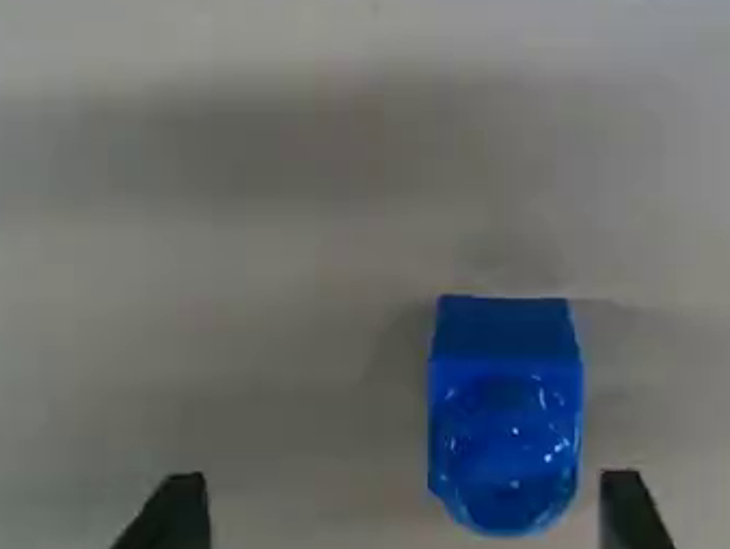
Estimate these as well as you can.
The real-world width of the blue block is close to 3.0 centimeters.
